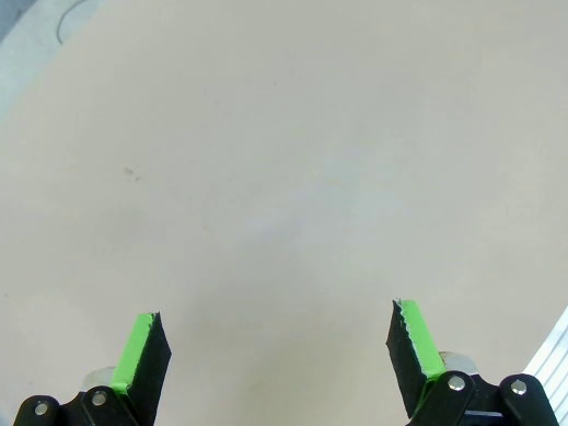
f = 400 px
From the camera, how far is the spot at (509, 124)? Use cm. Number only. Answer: 36.3
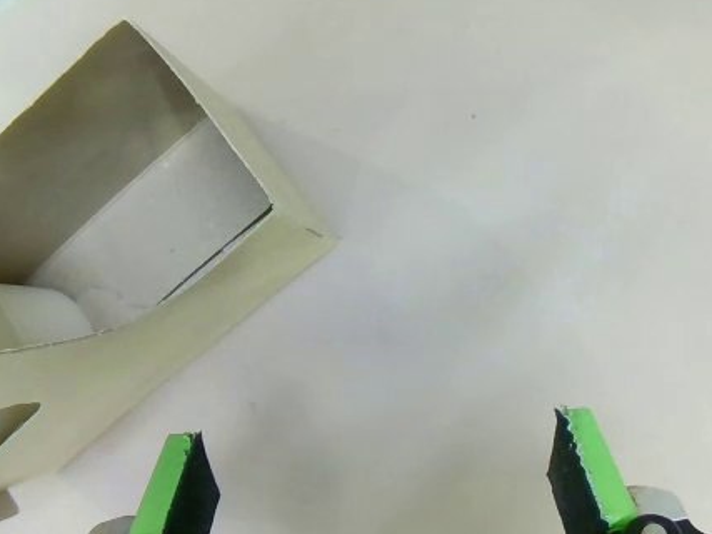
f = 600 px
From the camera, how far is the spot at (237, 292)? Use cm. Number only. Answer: 20.8
